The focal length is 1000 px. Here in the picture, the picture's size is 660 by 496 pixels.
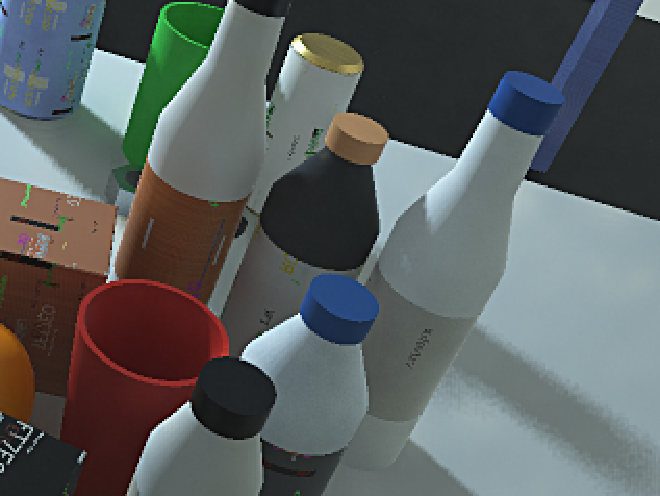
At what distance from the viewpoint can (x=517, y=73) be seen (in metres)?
0.479

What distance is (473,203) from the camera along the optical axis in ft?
1.599

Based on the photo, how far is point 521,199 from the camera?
93.3 centimetres

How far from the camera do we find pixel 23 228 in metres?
0.487

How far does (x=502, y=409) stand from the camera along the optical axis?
0.663 metres

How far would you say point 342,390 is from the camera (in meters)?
0.418

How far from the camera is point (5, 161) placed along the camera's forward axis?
26.79 inches

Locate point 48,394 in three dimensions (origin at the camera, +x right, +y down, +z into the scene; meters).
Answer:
(-0.149, 0.078, 0.522)

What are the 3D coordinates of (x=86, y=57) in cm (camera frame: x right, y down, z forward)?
(-18.1, -14.2, 72.9)

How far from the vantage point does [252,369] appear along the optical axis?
1.250 ft

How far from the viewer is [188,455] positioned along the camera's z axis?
0.370 meters
